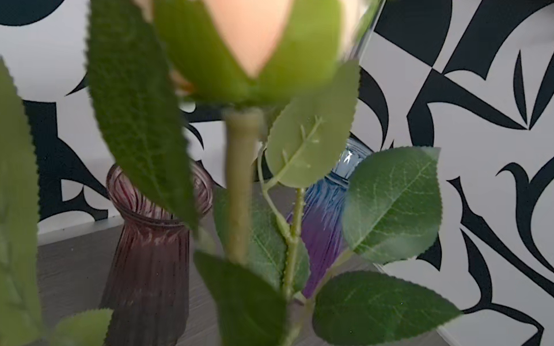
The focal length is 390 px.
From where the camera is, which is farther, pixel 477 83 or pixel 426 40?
pixel 426 40

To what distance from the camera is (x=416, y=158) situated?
19.4 cm

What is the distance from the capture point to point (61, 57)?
437 millimetres

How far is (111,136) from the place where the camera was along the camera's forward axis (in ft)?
0.30

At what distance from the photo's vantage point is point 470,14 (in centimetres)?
58.3

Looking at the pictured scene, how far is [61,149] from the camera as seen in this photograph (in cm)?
49.6

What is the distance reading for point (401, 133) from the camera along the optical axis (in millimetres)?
687

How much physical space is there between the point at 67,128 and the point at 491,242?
0.63 meters

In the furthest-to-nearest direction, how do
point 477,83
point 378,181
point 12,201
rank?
point 477,83 → point 378,181 → point 12,201

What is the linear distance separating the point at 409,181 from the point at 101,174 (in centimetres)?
48.9

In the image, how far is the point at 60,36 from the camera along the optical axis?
0.42 m

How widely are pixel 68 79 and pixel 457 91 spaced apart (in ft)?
1.80

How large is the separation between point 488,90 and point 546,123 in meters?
0.09

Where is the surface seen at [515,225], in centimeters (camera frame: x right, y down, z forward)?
(33.9, 7.2, 57.4)

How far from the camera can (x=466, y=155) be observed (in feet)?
2.01

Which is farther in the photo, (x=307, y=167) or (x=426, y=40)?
(x=426, y=40)

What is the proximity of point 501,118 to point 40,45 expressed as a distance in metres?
0.60

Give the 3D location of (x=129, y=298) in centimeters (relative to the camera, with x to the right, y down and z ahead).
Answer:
(-15.2, 12.0, 38.0)

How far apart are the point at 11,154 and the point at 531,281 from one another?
656mm

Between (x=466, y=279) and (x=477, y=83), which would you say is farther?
(x=466, y=279)

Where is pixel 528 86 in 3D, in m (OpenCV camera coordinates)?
(0.333, -0.107, 0.541)

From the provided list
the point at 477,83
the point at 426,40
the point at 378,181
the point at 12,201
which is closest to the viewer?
the point at 12,201

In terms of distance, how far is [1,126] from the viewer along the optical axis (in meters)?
0.10
